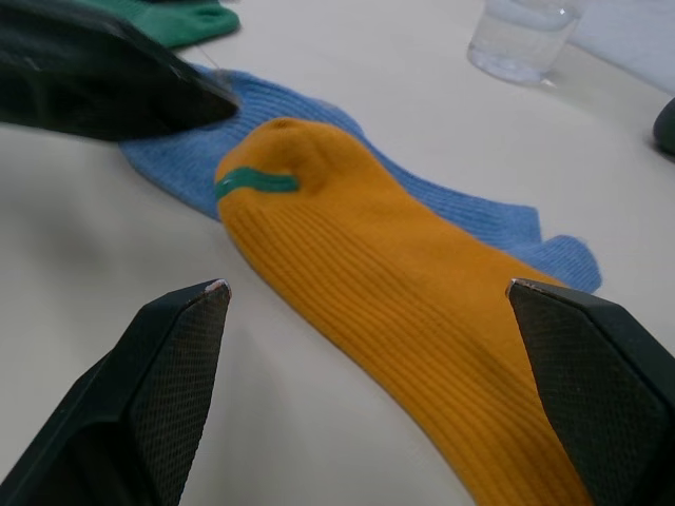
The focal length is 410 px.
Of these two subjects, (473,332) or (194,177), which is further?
(194,177)

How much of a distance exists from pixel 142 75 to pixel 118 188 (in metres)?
0.077

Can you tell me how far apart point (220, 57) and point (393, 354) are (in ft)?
0.685

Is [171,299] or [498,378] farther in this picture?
[498,378]

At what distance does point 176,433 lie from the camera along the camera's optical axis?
70 mm

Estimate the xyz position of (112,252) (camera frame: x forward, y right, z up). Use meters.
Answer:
(0.136, -0.075, 0.000)

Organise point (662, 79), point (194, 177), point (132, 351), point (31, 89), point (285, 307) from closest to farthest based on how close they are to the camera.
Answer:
point (132, 351) < point (31, 89) < point (285, 307) < point (194, 177) < point (662, 79)

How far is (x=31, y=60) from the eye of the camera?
0.281ft

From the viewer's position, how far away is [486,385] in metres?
0.123

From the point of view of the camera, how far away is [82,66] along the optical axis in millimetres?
88

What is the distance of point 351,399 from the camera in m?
0.118

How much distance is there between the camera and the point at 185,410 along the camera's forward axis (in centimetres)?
7.4

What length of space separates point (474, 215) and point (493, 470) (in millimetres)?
106

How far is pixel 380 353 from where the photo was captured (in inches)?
5.07

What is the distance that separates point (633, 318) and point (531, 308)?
0.022 m

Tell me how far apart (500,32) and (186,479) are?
0.347m

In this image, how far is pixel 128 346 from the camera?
0.216 feet

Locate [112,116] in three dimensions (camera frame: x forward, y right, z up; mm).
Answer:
(99, -54, 33)

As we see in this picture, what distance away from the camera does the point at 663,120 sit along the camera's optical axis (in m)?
0.284

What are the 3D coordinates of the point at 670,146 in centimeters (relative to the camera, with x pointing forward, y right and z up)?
(28.3, 23.2, 7.4)

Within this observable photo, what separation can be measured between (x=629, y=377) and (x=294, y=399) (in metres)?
0.081

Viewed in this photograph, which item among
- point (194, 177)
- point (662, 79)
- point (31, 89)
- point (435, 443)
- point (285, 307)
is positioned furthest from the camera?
point (662, 79)

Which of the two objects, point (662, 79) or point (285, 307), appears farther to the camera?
point (662, 79)
